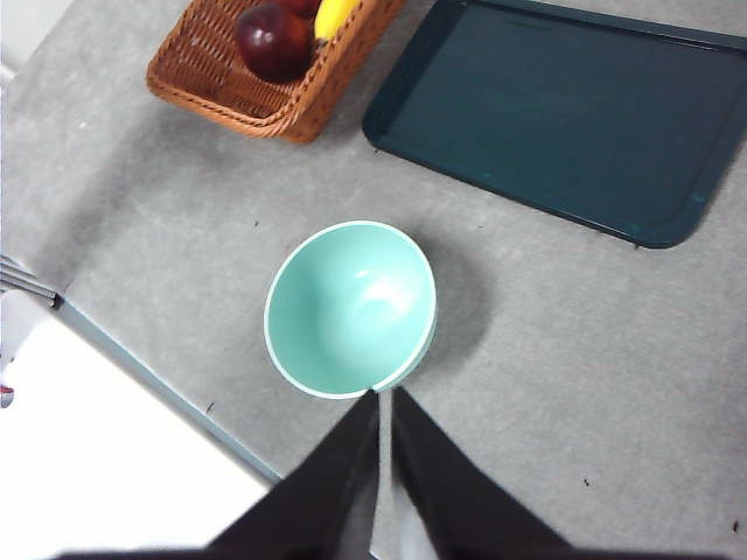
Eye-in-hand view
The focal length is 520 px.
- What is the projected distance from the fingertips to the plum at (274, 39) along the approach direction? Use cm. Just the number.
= 39.3
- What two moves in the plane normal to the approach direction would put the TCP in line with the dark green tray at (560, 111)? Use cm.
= 13.1 right; 4.6 up
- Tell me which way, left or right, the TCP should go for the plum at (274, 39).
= left
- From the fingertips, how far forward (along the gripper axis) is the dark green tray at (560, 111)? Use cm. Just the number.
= 30.4
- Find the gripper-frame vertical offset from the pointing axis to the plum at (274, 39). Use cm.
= 10.0 up
